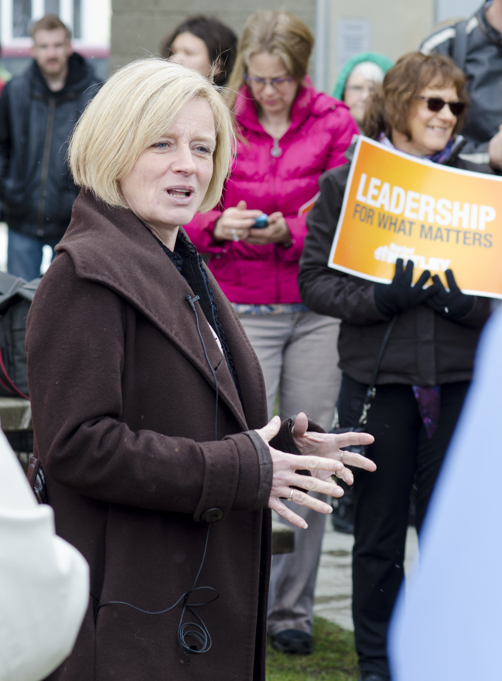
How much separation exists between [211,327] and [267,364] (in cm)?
317

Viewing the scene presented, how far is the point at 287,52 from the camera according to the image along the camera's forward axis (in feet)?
24.0

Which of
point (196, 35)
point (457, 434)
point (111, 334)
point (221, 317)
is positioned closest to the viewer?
point (457, 434)

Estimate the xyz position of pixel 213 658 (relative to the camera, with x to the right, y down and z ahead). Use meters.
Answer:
(-0.08, 0.67, 3.73)

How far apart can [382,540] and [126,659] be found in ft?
10.4

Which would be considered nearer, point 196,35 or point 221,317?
point 221,317

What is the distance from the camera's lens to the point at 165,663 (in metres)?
3.56

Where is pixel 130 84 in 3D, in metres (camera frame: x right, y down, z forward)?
(-0.27, -0.57, 3.90)

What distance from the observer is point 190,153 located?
13.5 ft

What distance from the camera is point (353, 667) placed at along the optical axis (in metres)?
7.04

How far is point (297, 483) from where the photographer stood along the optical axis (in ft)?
11.5

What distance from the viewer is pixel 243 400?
13.5ft

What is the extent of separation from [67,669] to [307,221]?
370cm

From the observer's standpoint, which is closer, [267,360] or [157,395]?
[157,395]

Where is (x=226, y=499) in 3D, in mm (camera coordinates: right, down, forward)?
(-49, 314, 3475)

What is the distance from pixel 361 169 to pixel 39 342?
11.0 ft

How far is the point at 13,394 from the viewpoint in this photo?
6461mm

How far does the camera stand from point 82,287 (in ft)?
11.6

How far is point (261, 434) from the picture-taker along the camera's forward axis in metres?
3.61

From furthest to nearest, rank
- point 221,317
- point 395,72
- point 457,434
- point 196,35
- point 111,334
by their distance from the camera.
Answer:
point 196,35, point 395,72, point 221,317, point 111,334, point 457,434

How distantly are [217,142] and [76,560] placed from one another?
2.63 m

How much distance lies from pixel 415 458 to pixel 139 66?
2.93 metres

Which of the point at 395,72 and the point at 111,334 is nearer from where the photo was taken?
the point at 111,334
